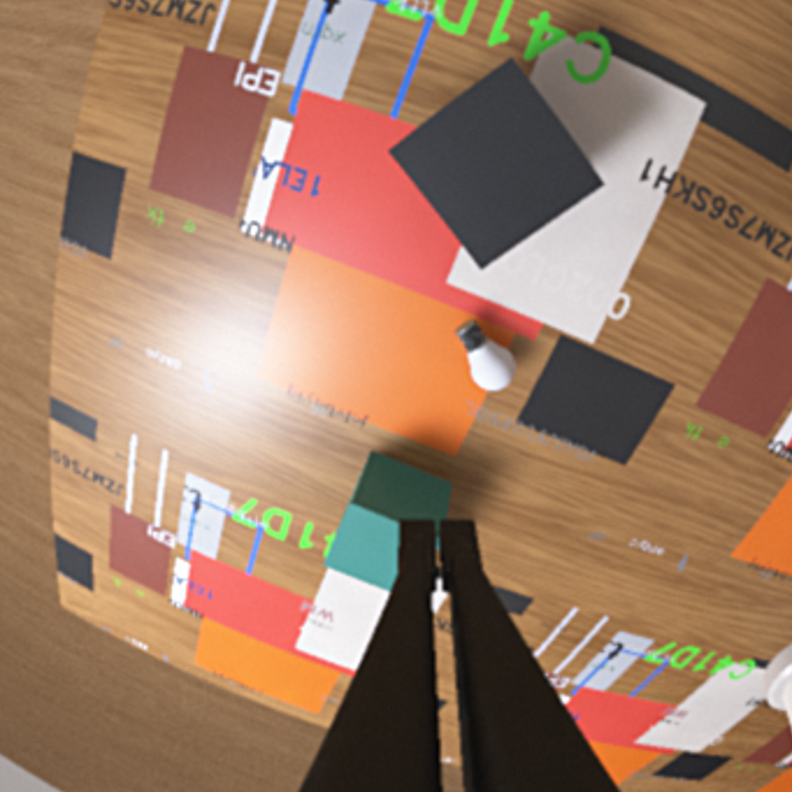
If the hand keeps moving straight where it points, how far until the fingertips are level with the cube located at (495,163) (centimetres)? No need to be exact.

Close to 7 cm.

If the hand keeps moving straight where it points, how far until the fingertips are level with the bulb (centimetres)? No need to be exact.

Close to 11 cm.

If the hand keeps moving straight where it points, how far until the fingertips are level with the cube located at (379,516) (centimetres)? No need to be exact.

Close to 10 cm.

If the hand keeps moving straight where it points, how far until the fingertips are level with point (298,523) (centimetres)? No need to be exact.

Close to 16 cm.

Say whether the cube located at (495,163) is left of the gripper. Yes or no?

No.

If you want to line up with the bulb, is it a left or a right move?

Right, as far as I can tell.

